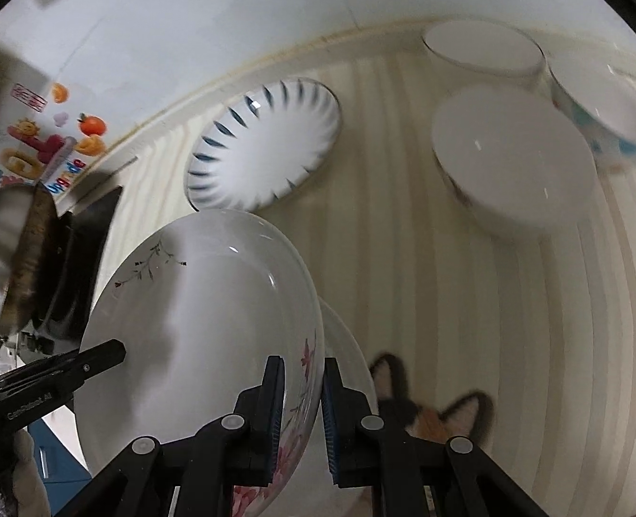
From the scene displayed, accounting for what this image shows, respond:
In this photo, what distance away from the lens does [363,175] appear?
0.244 m

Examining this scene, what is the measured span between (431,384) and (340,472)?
13.5 centimetres

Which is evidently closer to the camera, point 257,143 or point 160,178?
point 257,143

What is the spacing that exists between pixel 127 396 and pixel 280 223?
0.625 feet

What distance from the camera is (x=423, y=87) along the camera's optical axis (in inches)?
10.03

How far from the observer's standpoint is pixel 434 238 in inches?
8.04

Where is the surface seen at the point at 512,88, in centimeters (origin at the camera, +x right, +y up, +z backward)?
(14.5, 13.1, -15.7)

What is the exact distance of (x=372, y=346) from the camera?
0.195 meters

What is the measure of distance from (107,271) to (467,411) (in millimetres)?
469

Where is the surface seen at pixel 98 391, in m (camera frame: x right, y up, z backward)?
(-0.161, -0.093, -0.155)

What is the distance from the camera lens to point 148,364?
0.173m

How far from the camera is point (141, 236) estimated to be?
344 mm

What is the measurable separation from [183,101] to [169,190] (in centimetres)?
14.0

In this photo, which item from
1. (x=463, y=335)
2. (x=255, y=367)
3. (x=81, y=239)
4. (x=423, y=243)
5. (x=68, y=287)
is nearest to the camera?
(x=255, y=367)

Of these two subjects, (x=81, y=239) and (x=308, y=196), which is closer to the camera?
(x=308, y=196)

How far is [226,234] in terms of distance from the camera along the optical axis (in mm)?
172

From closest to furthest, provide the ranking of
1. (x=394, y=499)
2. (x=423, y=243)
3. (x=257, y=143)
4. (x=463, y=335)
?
1. (x=394, y=499)
2. (x=463, y=335)
3. (x=423, y=243)
4. (x=257, y=143)

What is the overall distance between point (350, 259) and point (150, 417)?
0.186 meters

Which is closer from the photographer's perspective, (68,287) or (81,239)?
(68,287)

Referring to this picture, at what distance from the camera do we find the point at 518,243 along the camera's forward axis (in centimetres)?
17.8

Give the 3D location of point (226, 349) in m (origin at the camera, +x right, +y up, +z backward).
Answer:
(-0.053, -0.052, -0.160)

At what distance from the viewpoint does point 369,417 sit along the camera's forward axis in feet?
0.242

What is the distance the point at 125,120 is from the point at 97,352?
0.404 metres
